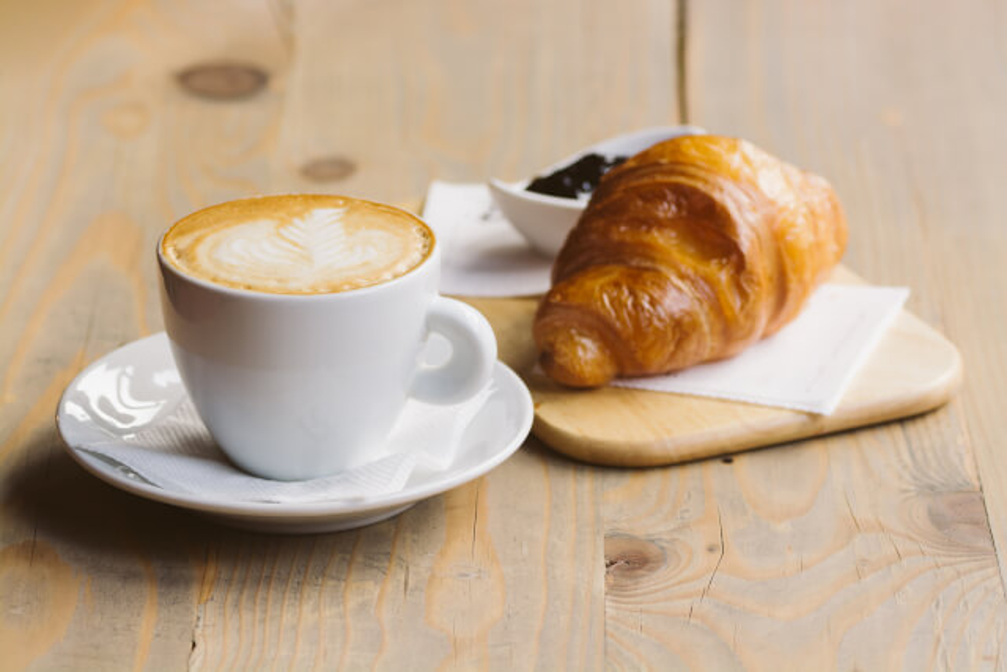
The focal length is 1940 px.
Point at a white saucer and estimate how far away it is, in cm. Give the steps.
Location: (269, 518)
Endpoints: (57, 424), (501, 461)
Span in pixels = √((501 − 57)² + (461 − 424)²) = 446 px
Actual span ≈ 14.2 cm
Depth = focal length × actual span / span in pixels = 1940 × 14.2 / 446 = 61.8 cm
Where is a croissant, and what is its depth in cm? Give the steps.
Location: (685, 262)
Endpoints: (537, 343), (826, 183)
Span in pixels = √((826 − 537)² + (343 − 183)²) = 330 px
Actual span ≈ 11.8 cm
Depth = focal length × actual span / span in pixels = 1940 × 11.8 / 330 = 69.4 cm
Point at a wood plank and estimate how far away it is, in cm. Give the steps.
Location: (724, 422)
Endpoints: (535, 432), (960, 375)
Span in pixels = √((960 − 535)² + (432 − 375)²) = 429 px
Actual span ≈ 14.8 cm
Depth = focal length × actual span / span in pixels = 1940 × 14.8 / 429 = 66.9 cm
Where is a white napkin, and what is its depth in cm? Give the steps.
Location: (219, 479)
Endpoints: (81, 447), (458, 444)
Span in pixels = √((458 − 81)² + (447 − 444)²) = 377 px
Actual span ≈ 11.7 cm
Depth = focal length × actual span / span in pixels = 1940 × 11.7 / 377 = 60.2 cm
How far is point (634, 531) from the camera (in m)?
0.619
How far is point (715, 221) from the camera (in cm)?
69.1
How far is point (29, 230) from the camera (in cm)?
83.7
